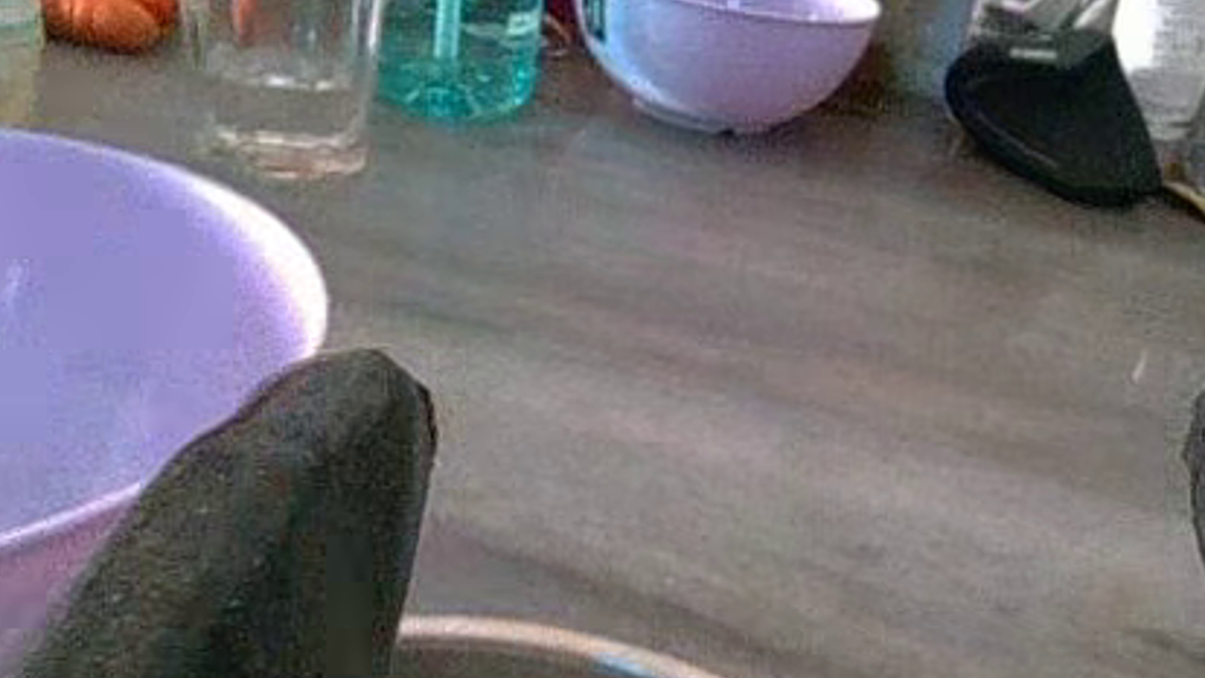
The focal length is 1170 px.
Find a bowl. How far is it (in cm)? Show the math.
Location: (720, 39)
Opposite edges: (578, 15), (852, 65)
Span in pixels = sqrt((852 - 578)^2 + (65 - 15)^2) = 279 px
Real span ≈ 12.1 cm
Distance from the camera = focal length * real span / span in pixels = 1170 * 12.1 / 279 = 50.7 cm
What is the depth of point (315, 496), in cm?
7.5
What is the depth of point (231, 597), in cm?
6.4
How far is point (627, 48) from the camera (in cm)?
49.4
